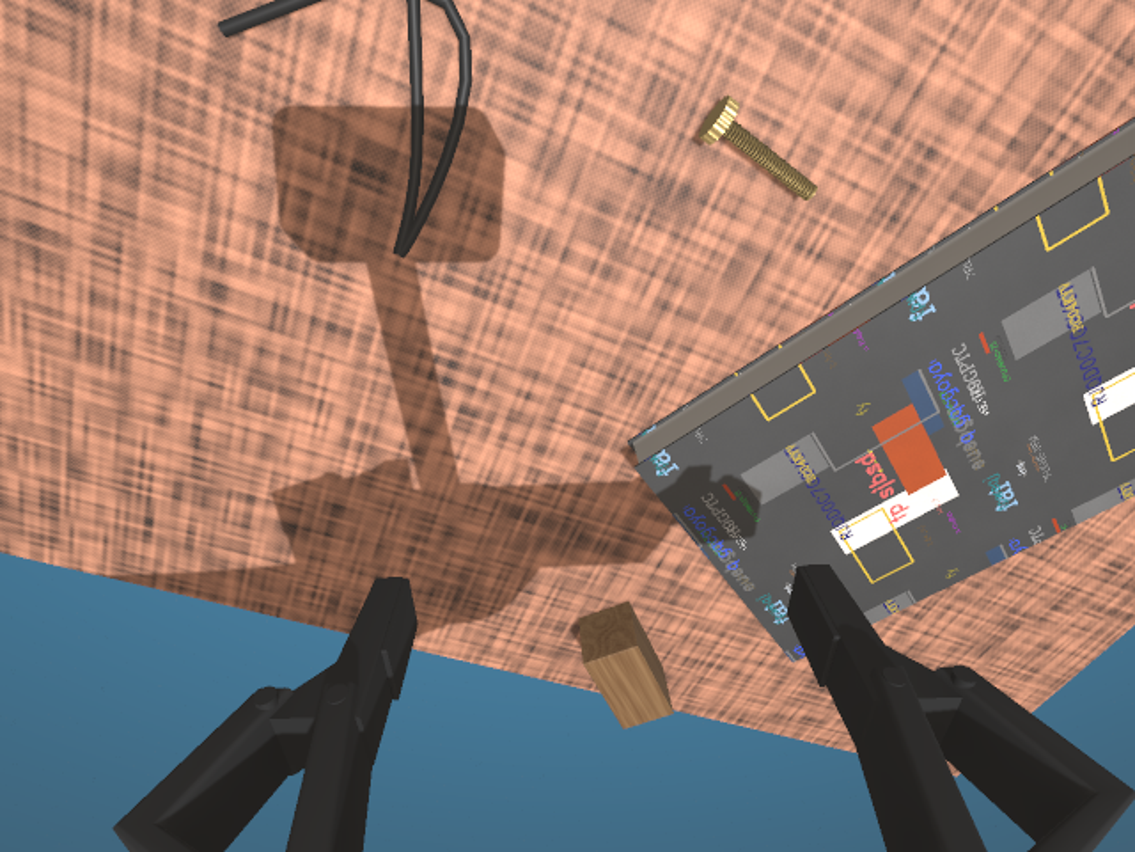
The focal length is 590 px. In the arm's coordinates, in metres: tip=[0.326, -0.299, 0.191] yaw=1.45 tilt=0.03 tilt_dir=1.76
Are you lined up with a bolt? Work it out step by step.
Bolt: at (752, 148)
Where the gripper would land: (579, 428)
Offset right in the image ≈ 0.057 m
Offset up in the image ≈ 0.106 m
Image right, in the arm's axes = (cos(yaw), sin(yaw)) = (cos(1.45), sin(1.45)) = (0.121, 0.993)
Image up, in the arm's axes = (-sin(yaw), cos(yaw)) = (-0.993, 0.121)
Move = offset right × image right + offset up × image up = 0.057 × (0.121, 0.993) + 0.106 × (-0.993, 0.121) = (-0.098, 0.069) m
Goal = tip + move = (0.326, -0.299) + (-0.098, 0.069) = (0.228, -0.230) m
Length of the move = √((-0.098)² + 0.069²) = 0.120 m
Lined up (within 0.02 m)? 0.120 ≥ 0.02, so no
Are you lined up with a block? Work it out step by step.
Block: at (625, 666)
Where the gripper would land: (579, 428)
Offset right in the image ≈ 0.018 m
Offset up in the image ≈ -0.114 m
Image right, in the arm's axes = (cos(yaw), sin(yaw)) = (cos(1.45), sin(1.45)) = (0.121, 0.993)
Image up, in the arm's axes = (-sin(yaw), cos(yaw)) = (-0.993, 0.121)
Move = offset right × image right + offset up × image up = 0.018 × (0.121, 0.993) + (-0.114) × (-0.993, 0.121) = (0.115, 0.004) m
Goal = tip + move = (0.326, -0.299) + (0.115, 0.004) = (0.441, -0.295) m
Length of the move = √(0.115² + 0.004²) = 0.115 m
Lined up (within 0.02 m)? 0.115 ≥ 0.02, so no
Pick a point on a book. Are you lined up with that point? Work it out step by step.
Book: at (926, 409)
Where the gripper would land: (579, 428)
Offset right in the image ≈ 0.133 m
Offset up in the image ≈ 0.013 m
Image right, in the arm's axes = (cos(yaw), sin(yaw)) = (cos(1.45), sin(1.45)) = (0.121, 0.993)
Image up, in the arm's axes = (-sin(yaw), cos(yaw)) = (-0.993, 0.121)
Move = offset right × image right + offset up × image up = 0.133 × (0.121, 0.993) + 0.013 × (-0.993, 0.121) = (0.003, 0.134) m
Goal = tip + move = (0.326, -0.299) + (0.003, 0.134) = (0.329, -0.165) m
Length of the move = √(0.003² + 0.134²) = 0.134 m
Lined up (within 0.02 m)? 0.134 ≥ 0.02, so no
